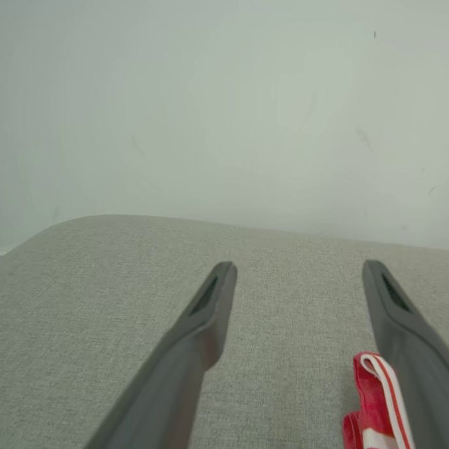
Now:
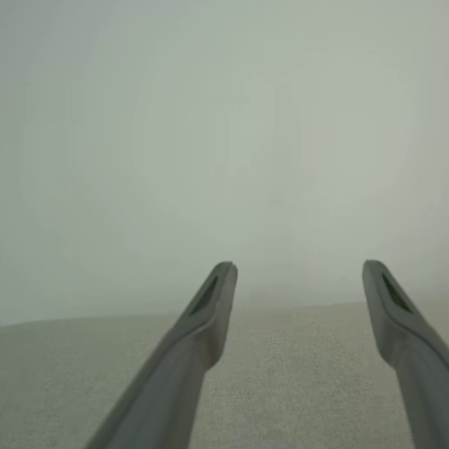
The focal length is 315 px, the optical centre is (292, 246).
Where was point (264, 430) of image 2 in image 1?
[353, 330]
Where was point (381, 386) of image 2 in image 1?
out of view
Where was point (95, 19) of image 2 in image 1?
out of view
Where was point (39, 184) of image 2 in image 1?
[143, 91]
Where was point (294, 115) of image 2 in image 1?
[402, 43]
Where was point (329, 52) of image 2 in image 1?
out of view
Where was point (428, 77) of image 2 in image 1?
out of view
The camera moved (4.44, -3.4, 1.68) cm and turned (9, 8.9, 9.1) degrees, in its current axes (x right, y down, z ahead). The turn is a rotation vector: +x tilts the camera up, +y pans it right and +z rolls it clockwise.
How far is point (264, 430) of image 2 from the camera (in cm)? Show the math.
In image 1: (353, 330)
Lens distortion: small
Corrected for the turn = (353, 330) rotated by (-9, -8.9, -9.1) degrees = (322, 376)
Shift in x = 322 − 264 = 58 px
Pixels from centre = 322 − 292 = 30 px
Depth = (focal length × move right − pixels from centre × move ahead) ÷ shift = (315 × 4.44 − 30 × 1.68) ÷ 58 = (1398.6 − 50.4) ÷ 58 = 1348.2 ÷ 58 = 23.2 cm
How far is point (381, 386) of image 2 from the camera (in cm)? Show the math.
In image 1: out of view, so can't triangulate
Depth ≈ 27.4 cm
